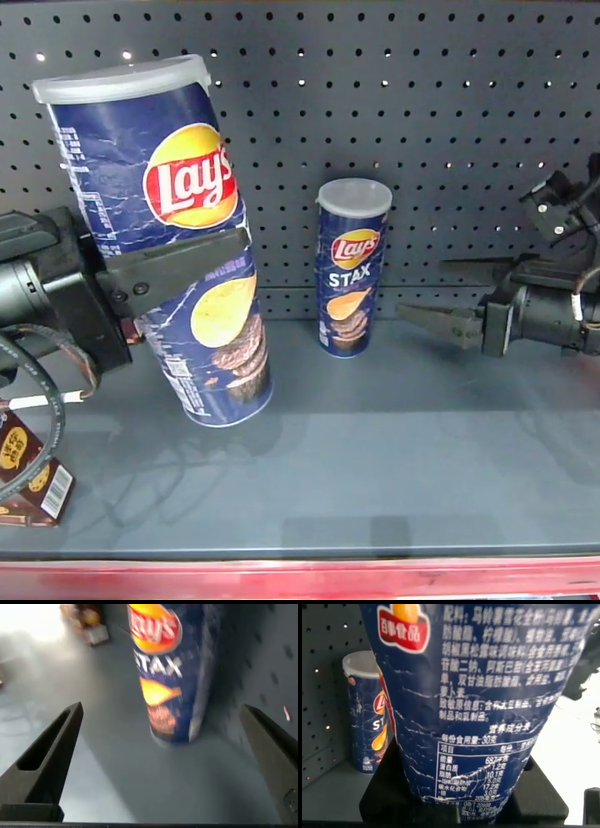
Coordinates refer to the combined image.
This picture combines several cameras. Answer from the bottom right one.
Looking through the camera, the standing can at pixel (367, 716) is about 10.0 in away.
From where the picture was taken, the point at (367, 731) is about 10.7 in away.
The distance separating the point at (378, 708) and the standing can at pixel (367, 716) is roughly 0.7 in.
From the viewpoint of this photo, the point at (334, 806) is 11.3 in away.
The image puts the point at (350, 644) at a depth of 10.1 in.
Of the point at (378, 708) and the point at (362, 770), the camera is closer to the point at (378, 708).
